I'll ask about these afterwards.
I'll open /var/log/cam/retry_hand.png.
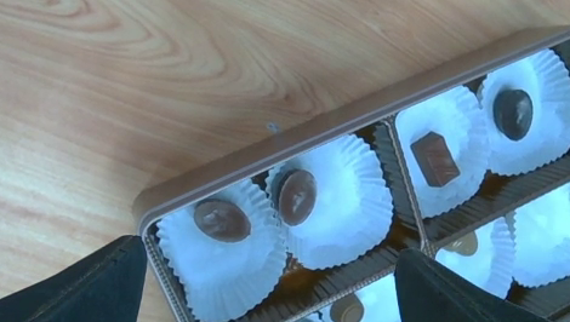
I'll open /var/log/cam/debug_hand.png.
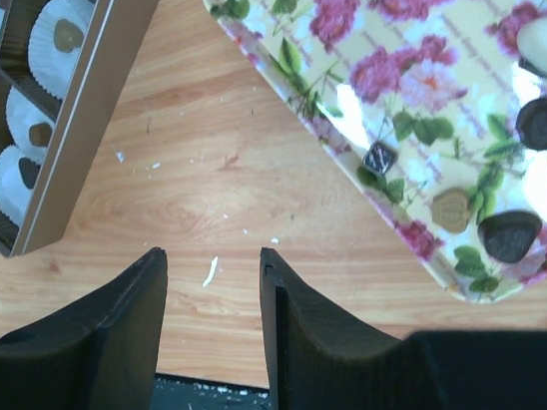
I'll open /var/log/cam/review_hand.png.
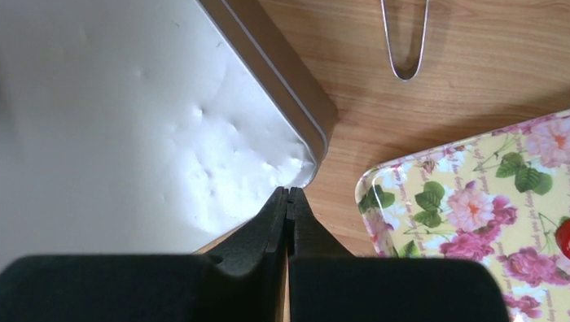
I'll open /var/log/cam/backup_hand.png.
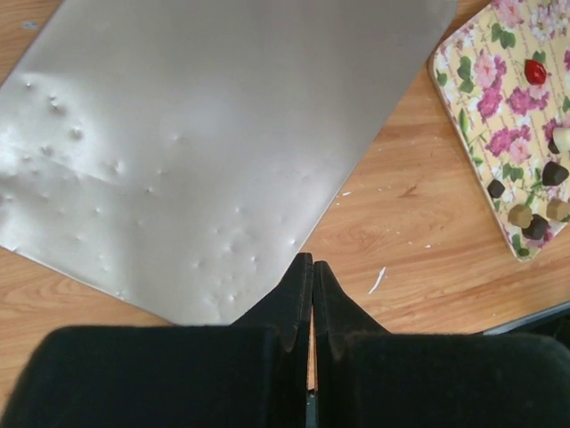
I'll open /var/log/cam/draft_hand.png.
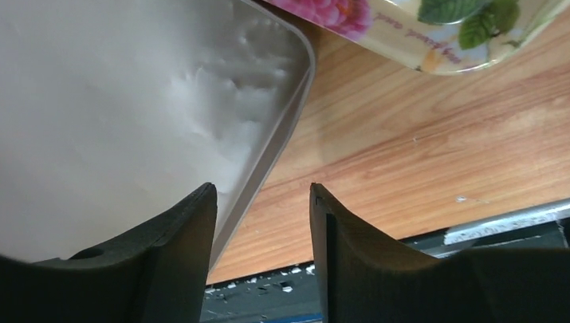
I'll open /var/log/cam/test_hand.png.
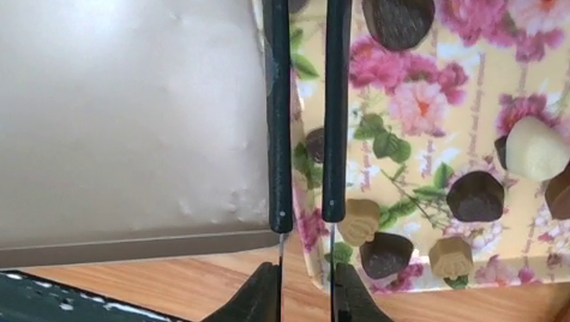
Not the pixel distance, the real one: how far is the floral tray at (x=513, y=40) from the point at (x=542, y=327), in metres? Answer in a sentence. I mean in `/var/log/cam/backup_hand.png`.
My estimate is 0.392 m.
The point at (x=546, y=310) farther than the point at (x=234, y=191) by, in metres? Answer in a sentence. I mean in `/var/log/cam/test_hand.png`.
It's 0.048 m deeper.
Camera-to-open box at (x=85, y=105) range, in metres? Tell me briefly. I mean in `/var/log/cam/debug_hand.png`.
0.340 m.
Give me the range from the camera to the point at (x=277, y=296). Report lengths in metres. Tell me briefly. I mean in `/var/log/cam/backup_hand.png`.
Somewhere near 0.101 m.
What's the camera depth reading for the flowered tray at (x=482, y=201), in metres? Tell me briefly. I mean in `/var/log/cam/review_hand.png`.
0.225 m.
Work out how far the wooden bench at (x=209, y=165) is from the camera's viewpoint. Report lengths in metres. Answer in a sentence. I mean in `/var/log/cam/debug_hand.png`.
The depth is 0.355 m.
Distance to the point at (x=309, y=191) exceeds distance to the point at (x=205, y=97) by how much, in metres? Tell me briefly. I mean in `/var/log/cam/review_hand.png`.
Roughly 0.095 m.
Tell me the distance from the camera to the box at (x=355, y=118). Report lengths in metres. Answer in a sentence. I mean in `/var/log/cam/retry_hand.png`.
I'd estimate 0.307 m.
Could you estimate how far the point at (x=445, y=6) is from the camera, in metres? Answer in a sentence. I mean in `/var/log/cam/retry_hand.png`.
It's about 0.366 m away.
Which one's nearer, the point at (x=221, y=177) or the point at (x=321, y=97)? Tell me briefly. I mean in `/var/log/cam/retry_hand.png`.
The point at (x=221, y=177), I think.
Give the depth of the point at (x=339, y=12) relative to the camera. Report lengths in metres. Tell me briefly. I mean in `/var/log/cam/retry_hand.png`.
About 0.344 m.
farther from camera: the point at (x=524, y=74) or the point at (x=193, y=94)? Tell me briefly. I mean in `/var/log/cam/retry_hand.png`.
The point at (x=524, y=74), I'd say.
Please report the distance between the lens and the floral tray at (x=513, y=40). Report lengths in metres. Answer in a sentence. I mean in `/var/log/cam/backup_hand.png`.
The depth is 0.391 m.
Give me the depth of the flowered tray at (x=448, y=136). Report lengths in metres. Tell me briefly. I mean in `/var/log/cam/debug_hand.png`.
Depth: 0.280 m.
